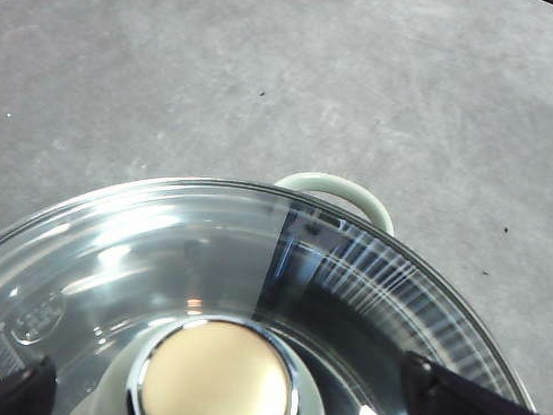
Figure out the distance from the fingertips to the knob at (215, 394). 0.8 cm.
